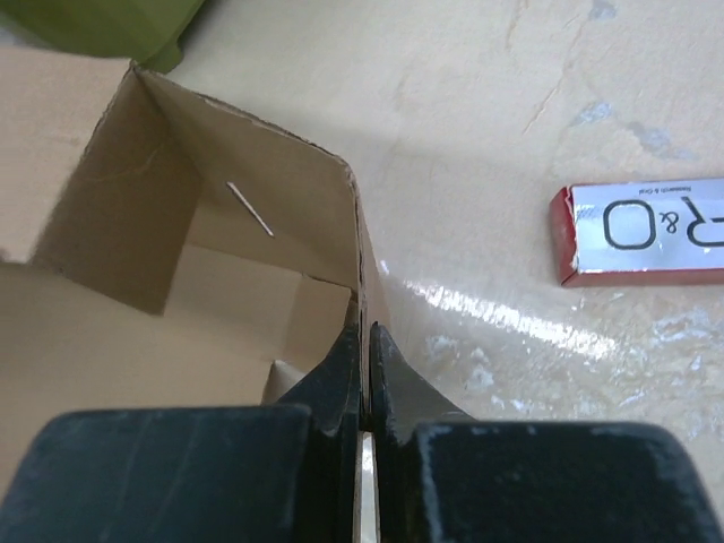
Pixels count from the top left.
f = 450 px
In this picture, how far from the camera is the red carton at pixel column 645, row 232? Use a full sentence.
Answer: From where the picture was taken, the red carton at pixel column 645, row 232 is about 21.9 cm away.
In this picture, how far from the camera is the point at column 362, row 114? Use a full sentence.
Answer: From where the picture was taken, the point at column 362, row 114 is about 29.7 cm away.
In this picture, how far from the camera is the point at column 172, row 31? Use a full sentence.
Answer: From where the picture was taken, the point at column 172, row 31 is about 29.8 cm away.
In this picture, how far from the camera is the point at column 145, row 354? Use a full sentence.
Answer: From where the picture was taken, the point at column 145, row 354 is about 29.5 cm away.
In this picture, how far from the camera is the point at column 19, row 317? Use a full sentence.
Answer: From where the picture was taken, the point at column 19, row 317 is about 30.8 cm away.
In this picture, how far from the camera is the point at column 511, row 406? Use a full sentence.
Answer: From where the picture was taken, the point at column 511, row 406 is about 25.7 cm away.
